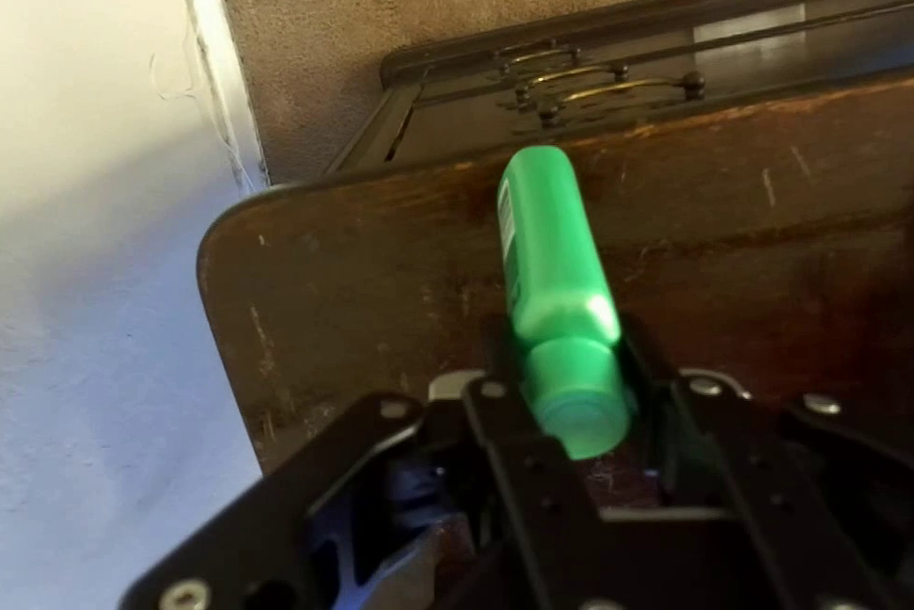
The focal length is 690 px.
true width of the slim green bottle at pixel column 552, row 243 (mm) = 24
